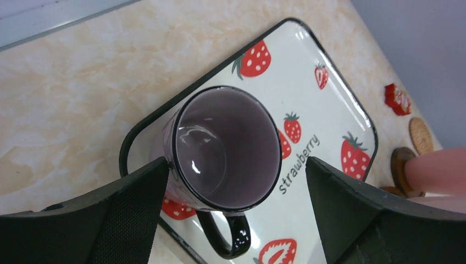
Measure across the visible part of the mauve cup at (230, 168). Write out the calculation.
True size ≈ 8.4 cm
Edges: (178, 110), (260, 202)
Size in pixels = √((260 − 178)² + (202 − 110)²) = 123 px
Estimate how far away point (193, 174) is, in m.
0.224
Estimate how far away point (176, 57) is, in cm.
26.1
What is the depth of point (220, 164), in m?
0.234
